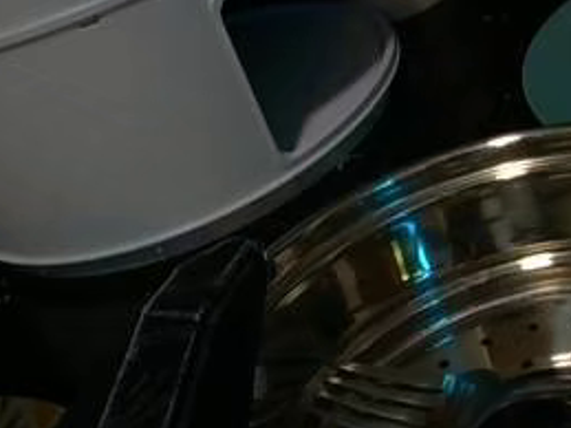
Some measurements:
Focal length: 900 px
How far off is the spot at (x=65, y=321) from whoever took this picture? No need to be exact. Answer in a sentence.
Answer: The spot at (x=65, y=321) appears at a camera distance of 39 centimeters.
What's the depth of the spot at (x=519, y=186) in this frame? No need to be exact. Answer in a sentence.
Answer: Looking through the camera, the spot at (x=519, y=186) is about 26 centimeters away.
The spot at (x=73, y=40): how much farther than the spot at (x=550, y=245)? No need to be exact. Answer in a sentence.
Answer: How much farther the spot at (x=73, y=40) is than the spot at (x=550, y=245) from the camera: 8 centimeters.
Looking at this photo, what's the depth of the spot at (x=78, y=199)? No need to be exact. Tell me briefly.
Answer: The spot at (x=78, y=199) is at a depth of 38 centimeters.
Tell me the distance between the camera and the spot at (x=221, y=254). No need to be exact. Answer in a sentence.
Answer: Seen from the camera, the spot at (x=221, y=254) lies at a depth of 10 centimeters.
